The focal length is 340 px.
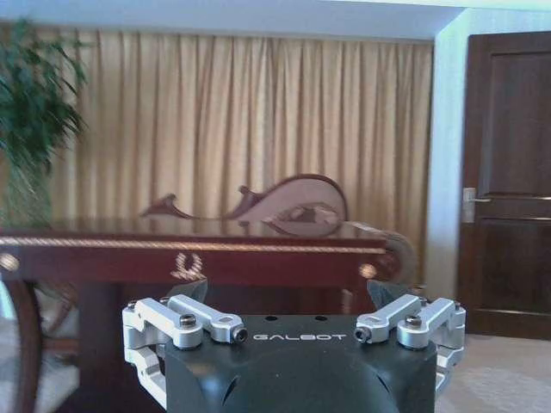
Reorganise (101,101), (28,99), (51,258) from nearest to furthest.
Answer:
(51,258) < (28,99) < (101,101)

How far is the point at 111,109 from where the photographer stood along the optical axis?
3.051m

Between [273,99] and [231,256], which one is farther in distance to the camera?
[273,99]

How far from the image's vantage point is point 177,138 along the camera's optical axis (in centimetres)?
309.7

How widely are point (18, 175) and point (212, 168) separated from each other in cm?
146.5

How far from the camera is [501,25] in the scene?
2.349 metres

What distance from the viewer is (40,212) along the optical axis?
8.045 feet

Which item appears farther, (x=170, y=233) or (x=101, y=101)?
(x=101, y=101)

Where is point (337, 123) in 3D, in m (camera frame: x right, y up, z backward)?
(0.624, 0.801, -3.169)

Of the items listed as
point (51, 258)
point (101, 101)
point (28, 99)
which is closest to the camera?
point (51, 258)

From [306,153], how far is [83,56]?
2207 mm

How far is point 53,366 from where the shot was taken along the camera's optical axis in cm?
174.1

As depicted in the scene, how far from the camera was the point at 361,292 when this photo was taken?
1026 mm

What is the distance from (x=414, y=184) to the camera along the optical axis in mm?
3239

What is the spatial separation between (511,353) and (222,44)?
10.591ft

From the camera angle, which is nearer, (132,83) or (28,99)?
(28,99)

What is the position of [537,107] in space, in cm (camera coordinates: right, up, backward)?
(173.2, 65.5, -217.4)

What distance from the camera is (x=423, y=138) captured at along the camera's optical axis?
10.522ft

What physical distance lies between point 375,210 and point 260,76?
1.656m

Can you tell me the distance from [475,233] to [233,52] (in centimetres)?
249.8

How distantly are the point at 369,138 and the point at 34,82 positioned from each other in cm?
274.9

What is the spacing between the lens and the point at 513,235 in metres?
2.226

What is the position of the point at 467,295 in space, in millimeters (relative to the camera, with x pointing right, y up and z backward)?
(1346, -601, -2300)
